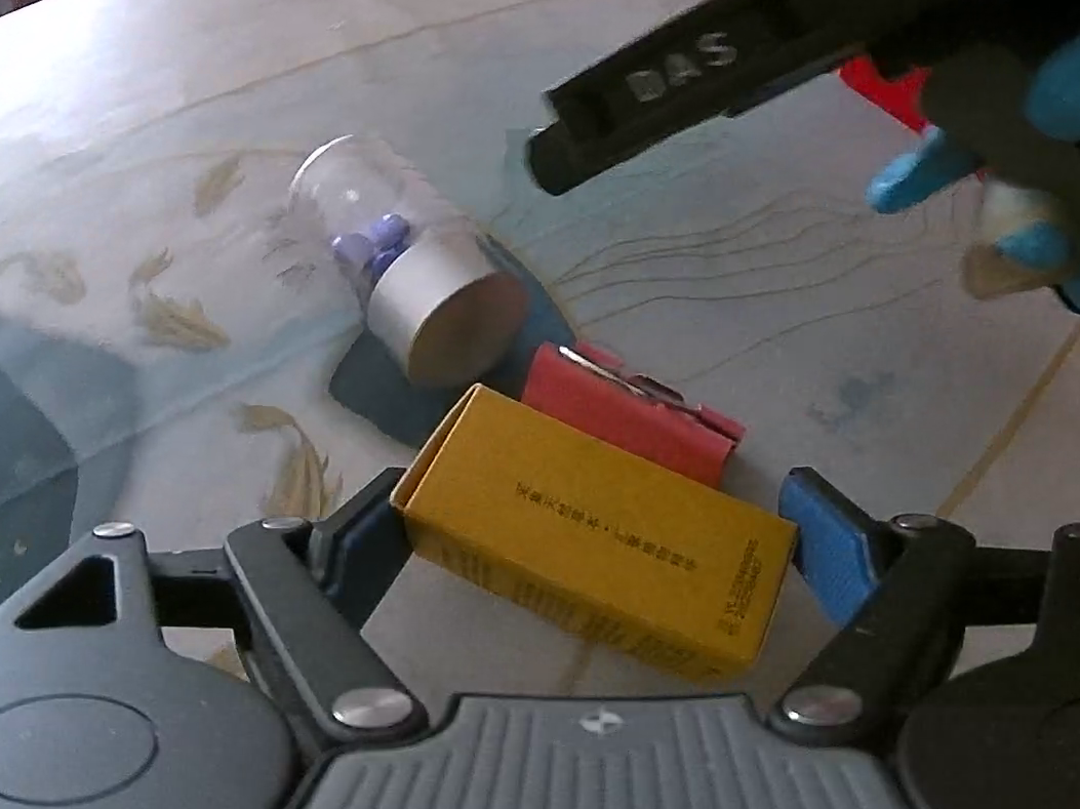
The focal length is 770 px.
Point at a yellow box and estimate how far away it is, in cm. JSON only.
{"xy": [598, 554], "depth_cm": 12.1}
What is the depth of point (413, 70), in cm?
29.7
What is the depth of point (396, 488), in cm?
12.3
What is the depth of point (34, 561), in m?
0.136
